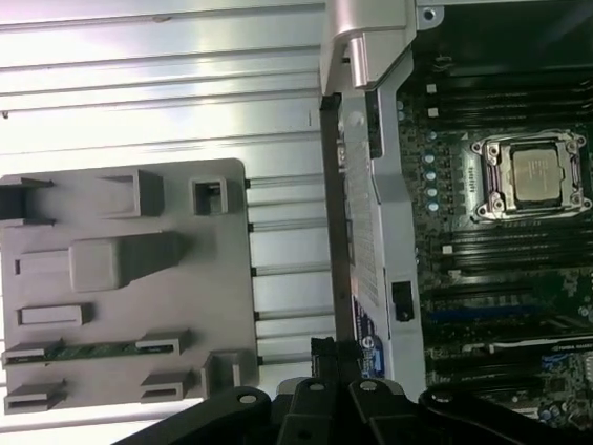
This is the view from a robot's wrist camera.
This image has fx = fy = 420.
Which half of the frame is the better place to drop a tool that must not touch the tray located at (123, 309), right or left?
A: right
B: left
A
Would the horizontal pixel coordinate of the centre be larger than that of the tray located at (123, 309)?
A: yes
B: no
A
